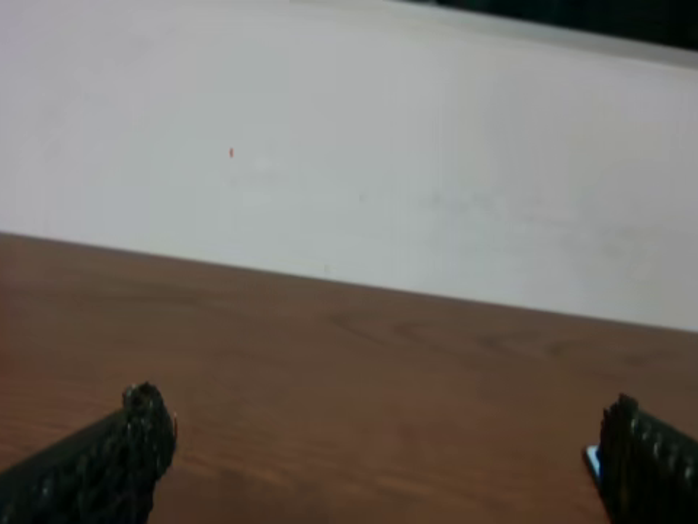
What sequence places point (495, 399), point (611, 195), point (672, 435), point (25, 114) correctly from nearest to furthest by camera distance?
point (672, 435) < point (495, 399) < point (611, 195) < point (25, 114)

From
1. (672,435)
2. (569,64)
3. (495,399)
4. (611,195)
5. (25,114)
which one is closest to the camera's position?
(672,435)

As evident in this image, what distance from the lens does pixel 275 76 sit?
60.1 cm

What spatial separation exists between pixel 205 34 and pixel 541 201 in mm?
481

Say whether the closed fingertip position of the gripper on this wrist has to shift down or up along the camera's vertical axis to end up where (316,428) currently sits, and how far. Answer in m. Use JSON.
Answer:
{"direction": "down", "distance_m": 0.123}

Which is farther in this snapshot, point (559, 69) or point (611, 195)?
point (611, 195)

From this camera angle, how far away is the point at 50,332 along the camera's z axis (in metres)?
0.534

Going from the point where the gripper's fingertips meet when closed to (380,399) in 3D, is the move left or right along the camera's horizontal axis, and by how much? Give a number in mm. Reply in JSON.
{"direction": "right", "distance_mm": 27}

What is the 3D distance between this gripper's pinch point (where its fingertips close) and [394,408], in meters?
0.407

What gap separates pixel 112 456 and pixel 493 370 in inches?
20.90

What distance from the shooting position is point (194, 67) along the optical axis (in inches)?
23.93

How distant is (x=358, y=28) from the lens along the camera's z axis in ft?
1.857

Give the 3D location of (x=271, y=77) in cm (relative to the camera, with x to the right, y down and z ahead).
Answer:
(-9.7, -23.1, 60.3)

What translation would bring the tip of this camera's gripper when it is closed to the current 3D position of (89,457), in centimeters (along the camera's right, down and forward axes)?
(-4.8, -0.2, -1.6)

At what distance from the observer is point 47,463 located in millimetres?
71

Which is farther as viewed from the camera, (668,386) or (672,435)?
(668,386)

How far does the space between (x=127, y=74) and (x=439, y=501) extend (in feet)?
2.006

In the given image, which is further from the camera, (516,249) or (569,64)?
(516,249)

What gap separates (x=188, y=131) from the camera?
0.645 m

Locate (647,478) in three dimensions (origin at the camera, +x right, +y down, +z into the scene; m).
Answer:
(0.053, 0.038, 0.079)

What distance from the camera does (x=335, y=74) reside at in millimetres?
592

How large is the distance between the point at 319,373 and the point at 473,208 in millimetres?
308

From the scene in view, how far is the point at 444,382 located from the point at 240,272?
0.339 metres

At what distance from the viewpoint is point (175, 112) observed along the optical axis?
63.5 cm

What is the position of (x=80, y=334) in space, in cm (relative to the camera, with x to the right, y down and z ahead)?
(-29.2, 7.9, 53.7)

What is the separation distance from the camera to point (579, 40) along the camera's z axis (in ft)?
1.788

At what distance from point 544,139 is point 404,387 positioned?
1.189ft
